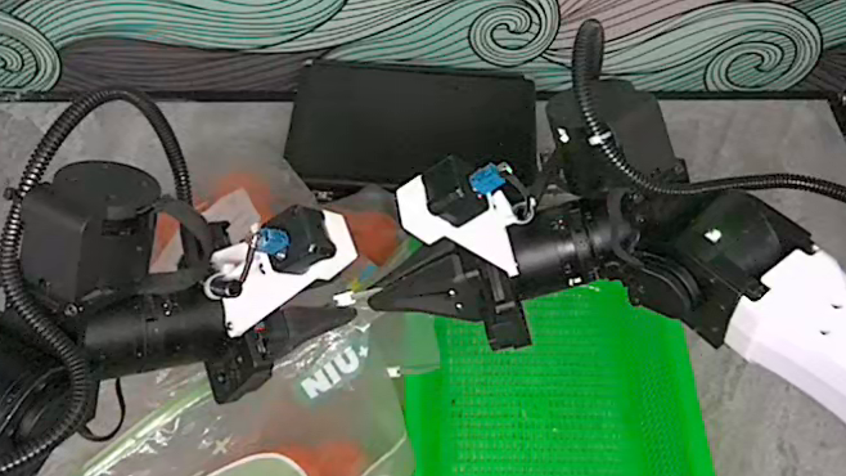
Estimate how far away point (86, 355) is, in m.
0.493
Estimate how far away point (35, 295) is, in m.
0.488
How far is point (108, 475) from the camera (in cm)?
60.6
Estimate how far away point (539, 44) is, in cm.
122.7
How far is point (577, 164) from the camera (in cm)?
58.2
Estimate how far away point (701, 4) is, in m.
1.175
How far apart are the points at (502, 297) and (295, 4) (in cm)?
67.8
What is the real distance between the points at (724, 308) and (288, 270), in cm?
24.5
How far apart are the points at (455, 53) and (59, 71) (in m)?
0.529
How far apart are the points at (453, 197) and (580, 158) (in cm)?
9.2
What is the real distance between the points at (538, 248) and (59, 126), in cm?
30.5
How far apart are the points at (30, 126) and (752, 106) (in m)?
0.946
